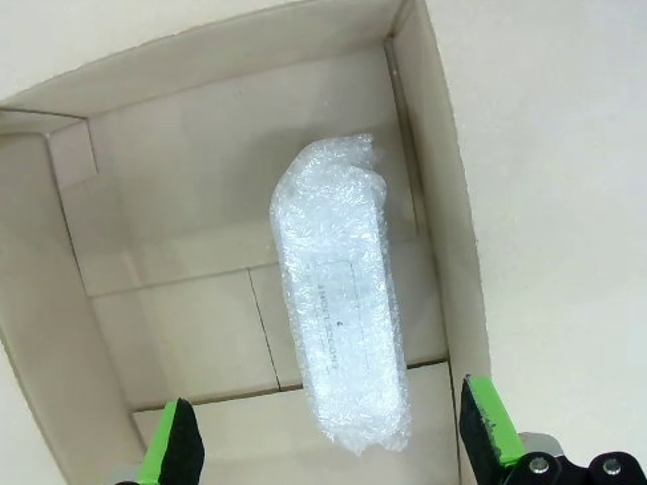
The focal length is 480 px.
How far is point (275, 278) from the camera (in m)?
0.32
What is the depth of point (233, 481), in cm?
36.7
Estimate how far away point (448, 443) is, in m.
0.34
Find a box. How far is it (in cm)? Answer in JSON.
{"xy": [83, 262], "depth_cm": 32.7}
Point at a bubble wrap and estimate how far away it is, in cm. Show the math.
Location: (327, 218)
Opposite edges: (285, 302), (394, 290)
Apparent size = √((394 − 285)² + (302 − 290)²) = 110 px
Physical size ≈ 5.5 cm
Depth = focal length × physical size ÷ apparent size = 480 × 5.5 ÷ 110 = 24.0 cm
